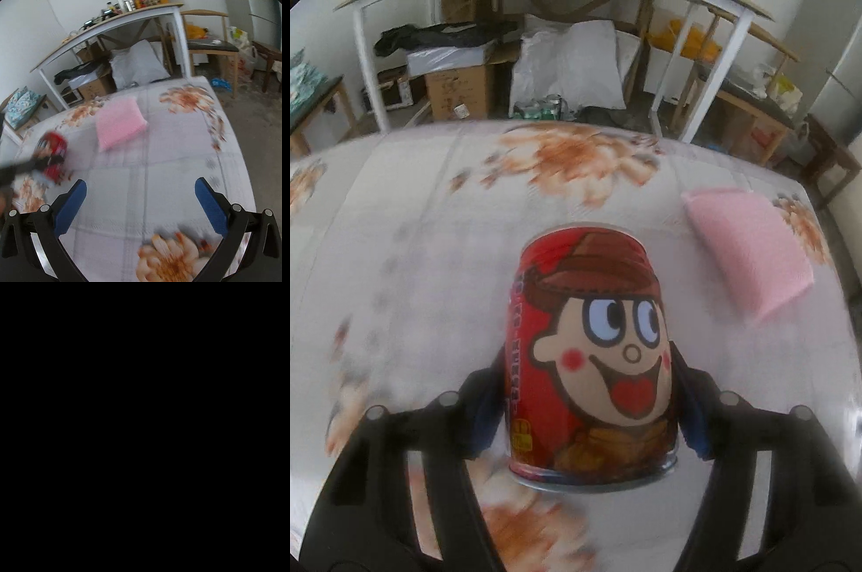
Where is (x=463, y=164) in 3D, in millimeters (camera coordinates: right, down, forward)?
(-92, -98, 193)

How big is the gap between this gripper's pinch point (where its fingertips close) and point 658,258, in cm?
8.7

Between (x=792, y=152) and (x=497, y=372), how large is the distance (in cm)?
158.8

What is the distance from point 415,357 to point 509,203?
0.119m

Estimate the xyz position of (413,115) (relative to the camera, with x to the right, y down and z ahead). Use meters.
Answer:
(-0.817, -0.829, 0.961)

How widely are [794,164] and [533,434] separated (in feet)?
6.749

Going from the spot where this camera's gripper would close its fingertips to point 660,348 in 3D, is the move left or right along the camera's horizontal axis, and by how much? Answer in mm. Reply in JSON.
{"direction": "right", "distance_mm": 23}

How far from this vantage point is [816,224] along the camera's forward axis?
9.46 inches

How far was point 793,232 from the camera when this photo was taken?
0.220 metres

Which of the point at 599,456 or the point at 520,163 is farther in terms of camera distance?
the point at 520,163

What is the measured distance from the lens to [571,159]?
20.9cm

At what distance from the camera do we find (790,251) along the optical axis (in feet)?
0.533

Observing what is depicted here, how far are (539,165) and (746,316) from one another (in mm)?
195

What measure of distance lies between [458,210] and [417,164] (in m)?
0.075

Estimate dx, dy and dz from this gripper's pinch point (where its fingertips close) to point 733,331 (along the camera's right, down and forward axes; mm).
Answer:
(101, -2, 31)

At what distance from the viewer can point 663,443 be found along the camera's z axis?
0.243 feet

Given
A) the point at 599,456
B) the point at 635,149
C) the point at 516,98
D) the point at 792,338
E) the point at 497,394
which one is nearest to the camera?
the point at 599,456

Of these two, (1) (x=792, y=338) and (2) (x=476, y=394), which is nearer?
(2) (x=476, y=394)

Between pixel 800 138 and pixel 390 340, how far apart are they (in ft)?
5.321

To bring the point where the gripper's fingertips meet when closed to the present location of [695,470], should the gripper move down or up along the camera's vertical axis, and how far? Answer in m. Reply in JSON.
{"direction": "down", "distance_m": 0.074}

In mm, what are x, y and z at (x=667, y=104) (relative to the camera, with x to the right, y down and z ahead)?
(450, -915, 1096)

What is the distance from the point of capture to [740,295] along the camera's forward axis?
0.166m

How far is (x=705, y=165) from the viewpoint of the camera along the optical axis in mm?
238

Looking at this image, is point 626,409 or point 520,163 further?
point 520,163

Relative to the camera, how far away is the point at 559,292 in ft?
0.288

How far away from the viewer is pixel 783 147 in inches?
37.10

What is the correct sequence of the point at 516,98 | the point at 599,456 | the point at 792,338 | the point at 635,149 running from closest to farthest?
the point at 599,456 → the point at 792,338 → the point at 635,149 → the point at 516,98
